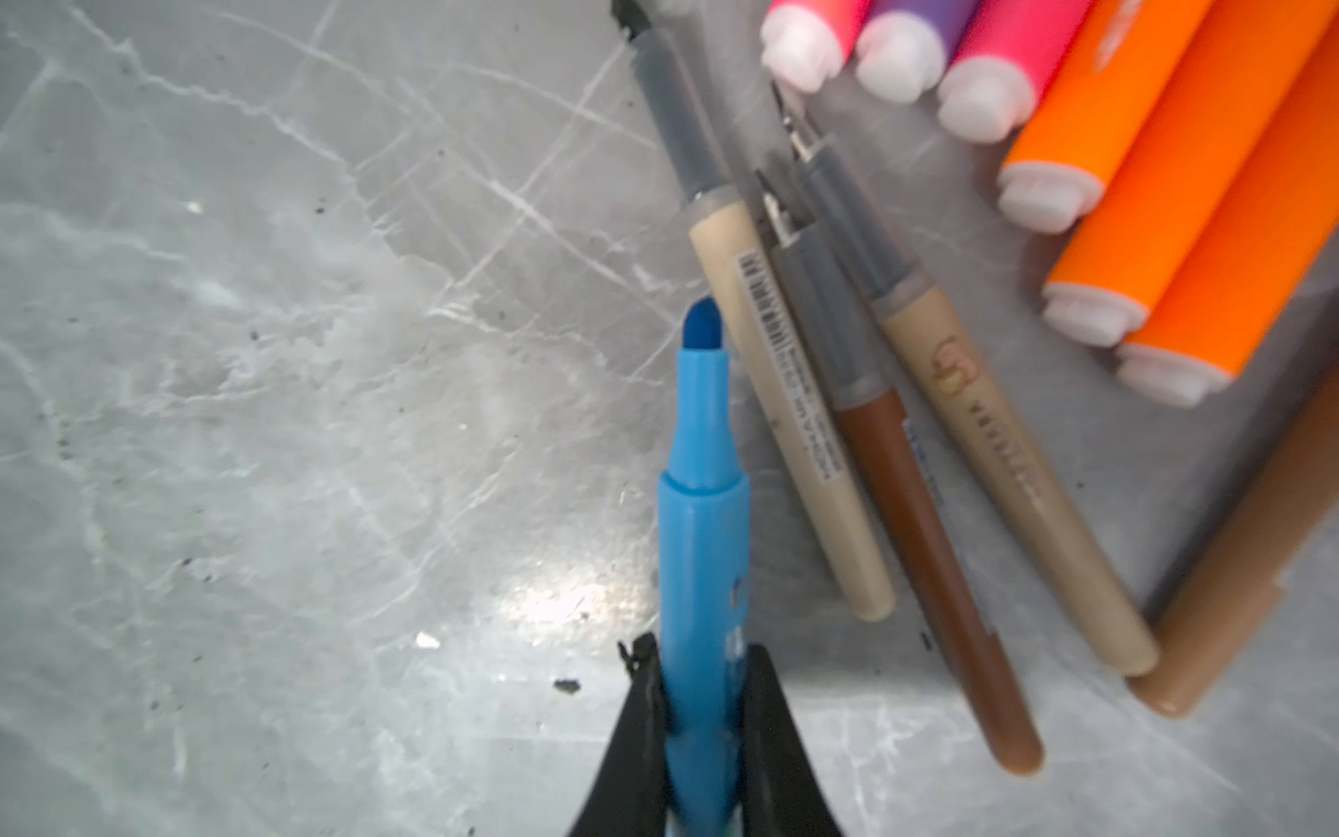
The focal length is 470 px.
**Length of the beige pen near 923,329 (longest side)?
Options: 2.5 in | 4.9 in**
4.9 in

**Calculate the distance from the blue pen near 708,739 to the beige pen near 923,329.
Options: 2.9 in | 2.0 in**
2.9 in

